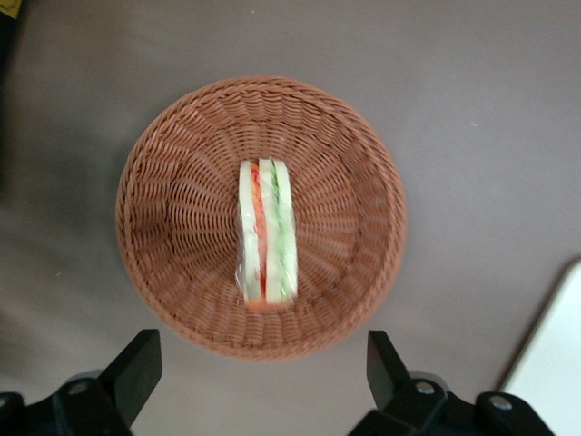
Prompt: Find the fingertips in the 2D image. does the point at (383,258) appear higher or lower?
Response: Higher.

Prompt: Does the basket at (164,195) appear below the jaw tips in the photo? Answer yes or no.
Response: No.

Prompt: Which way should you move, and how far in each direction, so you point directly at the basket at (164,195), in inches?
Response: 5.1 left, 1.7 up

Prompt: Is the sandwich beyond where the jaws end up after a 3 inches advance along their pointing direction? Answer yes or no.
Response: Yes.

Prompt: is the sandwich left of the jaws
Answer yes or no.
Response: Yes.

